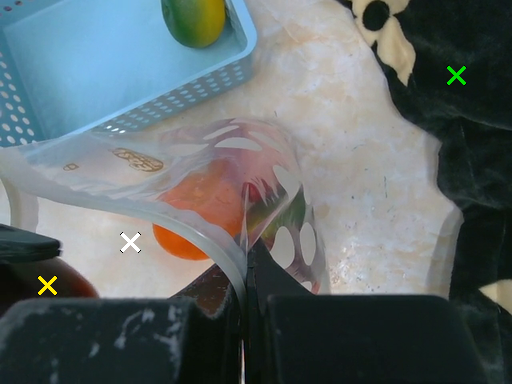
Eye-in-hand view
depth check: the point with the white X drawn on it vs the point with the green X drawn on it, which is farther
the point with the white X drawn on it
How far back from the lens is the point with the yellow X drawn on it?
approx. 3.6 inches
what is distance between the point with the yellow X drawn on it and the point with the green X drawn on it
approx. 13.2 inches
